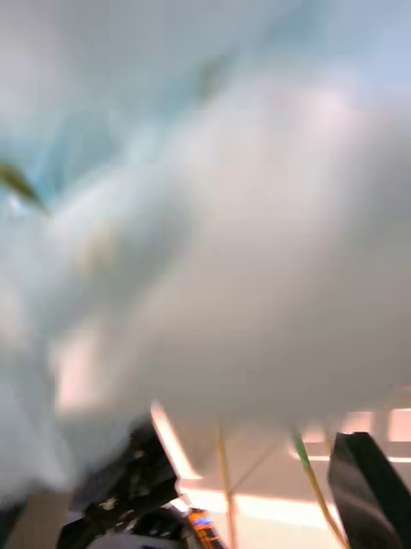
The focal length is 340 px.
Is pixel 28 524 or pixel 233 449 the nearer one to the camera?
pixel 28 524

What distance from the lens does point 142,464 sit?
55.2cm

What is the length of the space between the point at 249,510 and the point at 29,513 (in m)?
0.133

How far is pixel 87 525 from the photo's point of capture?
511 mm

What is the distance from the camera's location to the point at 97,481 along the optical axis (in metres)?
0.540

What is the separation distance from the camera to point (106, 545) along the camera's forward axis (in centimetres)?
50.5

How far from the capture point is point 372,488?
83 millimetres

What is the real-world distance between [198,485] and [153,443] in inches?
16.32

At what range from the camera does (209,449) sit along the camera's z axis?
8.95 inches

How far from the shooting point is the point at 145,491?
0.525m

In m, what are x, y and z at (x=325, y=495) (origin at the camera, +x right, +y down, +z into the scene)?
(0.058, 0.104, 0.157)

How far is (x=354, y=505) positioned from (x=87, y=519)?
572 mm

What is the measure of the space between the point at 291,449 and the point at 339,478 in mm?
104

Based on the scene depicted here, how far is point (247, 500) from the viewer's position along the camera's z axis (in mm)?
181

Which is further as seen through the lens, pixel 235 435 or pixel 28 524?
pixel 235 435

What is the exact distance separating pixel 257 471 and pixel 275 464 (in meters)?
0.011

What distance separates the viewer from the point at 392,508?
0.256 feet

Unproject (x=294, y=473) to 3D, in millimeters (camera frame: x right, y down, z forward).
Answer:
(49, 107, 179)

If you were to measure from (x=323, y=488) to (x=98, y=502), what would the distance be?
1.624 ft

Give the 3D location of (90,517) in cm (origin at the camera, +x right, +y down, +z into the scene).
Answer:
(-17.5, 37.6, 51.3)
